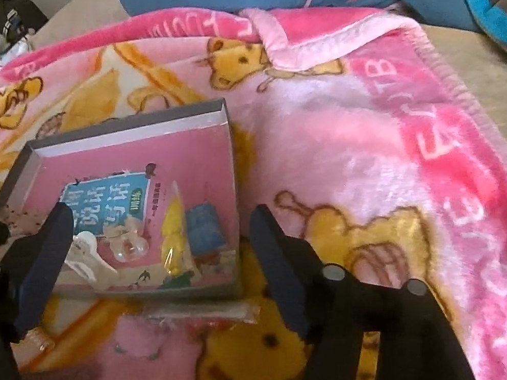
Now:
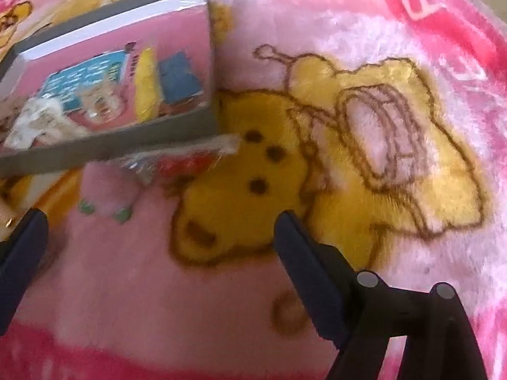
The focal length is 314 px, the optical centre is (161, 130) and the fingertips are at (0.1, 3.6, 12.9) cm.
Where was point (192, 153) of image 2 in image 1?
[217, 318]
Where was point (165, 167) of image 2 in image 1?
[191, 324]
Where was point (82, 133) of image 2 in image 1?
[110, 272]
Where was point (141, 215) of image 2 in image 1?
[169, 356]
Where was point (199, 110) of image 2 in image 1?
[224, 277]
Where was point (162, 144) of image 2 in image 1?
[189, 303]
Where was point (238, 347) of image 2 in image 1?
out of view
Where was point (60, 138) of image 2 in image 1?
[92, 278]
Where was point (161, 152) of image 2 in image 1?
[188, 315]
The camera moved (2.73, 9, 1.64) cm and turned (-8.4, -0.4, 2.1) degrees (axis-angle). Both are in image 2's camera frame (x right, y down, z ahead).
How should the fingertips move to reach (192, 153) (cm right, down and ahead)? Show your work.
In image 1: (217, 318)
Lens distortion: too large to triangulate
Estimated depth: about 19.4 cm
Right of the camera = (x - centre x) * depth / focal length = (192 - 161) * 19.4 / 314 = 1.9 cm
Down from the camera = (y - centre y) * depth / focal length = (153 - 130) * 19.4 / 314 = 1.4 cm
From the fingertips = (right, down, depth) - fingertips = (1.9, 1.4, 19.4) - (0.1, 3.6, 12.9) = (1.8, -2.2, 6.5) cm
Would closing now pinch that exact spot? no
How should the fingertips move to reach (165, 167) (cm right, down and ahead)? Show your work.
In image 1: (191, 324)
Lens distortion: too large to triangulate
Estimated depth: about 20.3 cm
Right of the camera = (x - centre x) * depth / focal length = (165 - 161) * 20.3 / 314 = 0.3 cm
Down from the camera = (y - centre y) * depth / focal length = (167 - 130) * 20.3 / 314 = 2.4 cm
From the fingertips = (right, down, depth) - fingertips = (0.3, 2.4, 20.3) - (0.1, 3.6, 12.9) = (0.2, -1.2, 7.4) cm
Would closing now pinch that exact spot? no
